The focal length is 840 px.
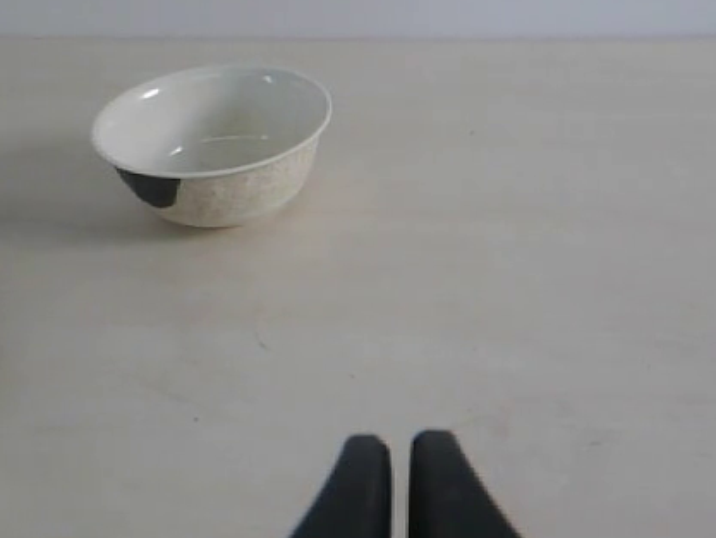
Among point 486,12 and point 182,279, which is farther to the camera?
point 486,12

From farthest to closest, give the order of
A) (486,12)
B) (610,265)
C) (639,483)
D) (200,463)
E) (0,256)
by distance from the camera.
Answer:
(486,12) → (0,256) → (610,265) → (200,463) → (639,483)

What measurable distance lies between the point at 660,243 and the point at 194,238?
24.6 centimetres

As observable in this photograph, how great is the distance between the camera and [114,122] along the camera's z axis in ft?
1.521

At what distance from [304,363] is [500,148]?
21.2 cm

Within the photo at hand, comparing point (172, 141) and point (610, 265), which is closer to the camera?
point (610, 265)

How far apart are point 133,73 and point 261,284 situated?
0.289 m

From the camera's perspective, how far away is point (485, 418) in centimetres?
34.5

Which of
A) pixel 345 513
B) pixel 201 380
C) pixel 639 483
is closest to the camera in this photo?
pixel 345 513

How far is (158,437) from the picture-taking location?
352mm

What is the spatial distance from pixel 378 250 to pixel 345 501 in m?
0.351

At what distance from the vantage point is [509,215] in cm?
45.9

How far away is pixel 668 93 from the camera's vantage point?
0.560 metres

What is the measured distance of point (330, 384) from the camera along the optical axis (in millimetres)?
368

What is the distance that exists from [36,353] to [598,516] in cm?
25.8

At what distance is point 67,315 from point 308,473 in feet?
0.529

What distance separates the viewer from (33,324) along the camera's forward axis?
41.7cm

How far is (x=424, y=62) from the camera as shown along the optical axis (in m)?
0.625

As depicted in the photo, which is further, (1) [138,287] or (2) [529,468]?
(1) [138,287]

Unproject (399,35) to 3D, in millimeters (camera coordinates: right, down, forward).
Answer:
(32, -181, 657)

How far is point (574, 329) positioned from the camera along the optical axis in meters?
0.382

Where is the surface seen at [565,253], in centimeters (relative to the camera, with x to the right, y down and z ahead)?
(10.6, -0.8, 42.8)

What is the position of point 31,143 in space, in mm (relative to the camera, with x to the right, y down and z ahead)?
(-210, -81, 563)
